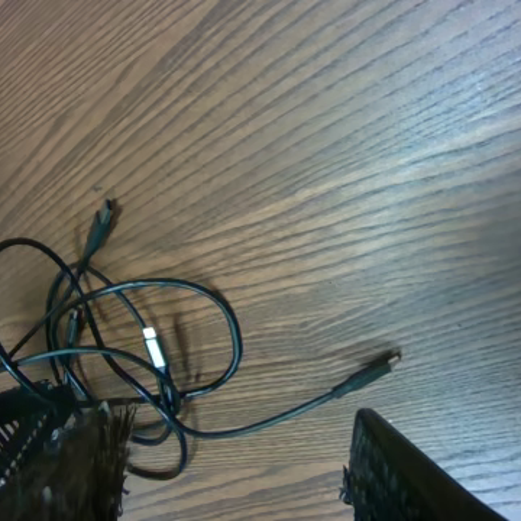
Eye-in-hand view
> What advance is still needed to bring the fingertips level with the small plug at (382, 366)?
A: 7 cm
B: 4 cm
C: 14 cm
C: 14 cm
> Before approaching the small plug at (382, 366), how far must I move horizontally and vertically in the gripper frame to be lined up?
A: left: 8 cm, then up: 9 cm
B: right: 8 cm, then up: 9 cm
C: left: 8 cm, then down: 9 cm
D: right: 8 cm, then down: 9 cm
D: right: 8 cm, then down: 9 cm
